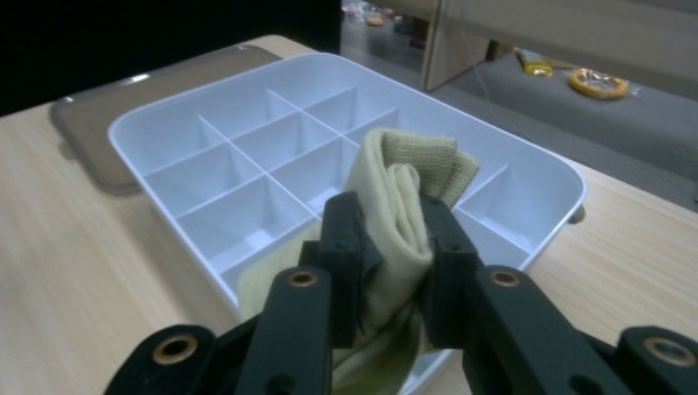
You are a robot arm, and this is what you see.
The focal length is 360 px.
Q: How far off is the flat brown lid seen at (106, 99) from whoever took this picture? (in millimetres) Just the number.
A: 463
Q: Is the camera more than 100 mm away from the spot at pixel (667, 270)?
A: yep
Q: Which is closest to the camera between the folded pale-yellow cloth seen at (404, 201) and the white compartment tray seen at (140, 124)?
A: folded pale-yellow cloth
